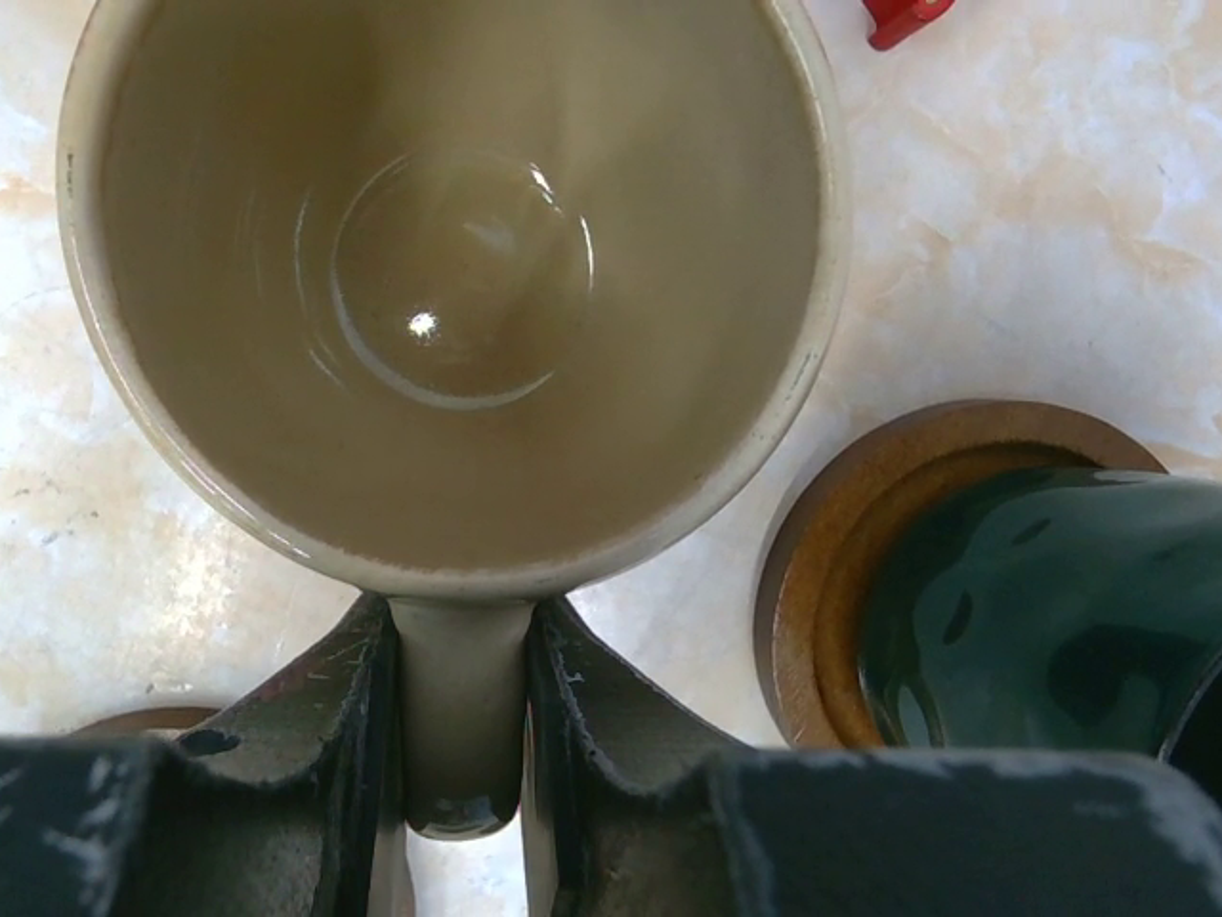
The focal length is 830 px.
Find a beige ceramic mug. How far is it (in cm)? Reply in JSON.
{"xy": [459, 228], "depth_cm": 14.3}
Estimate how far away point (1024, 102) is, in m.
0.189
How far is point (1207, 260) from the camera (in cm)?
19.7
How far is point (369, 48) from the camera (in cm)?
11.9
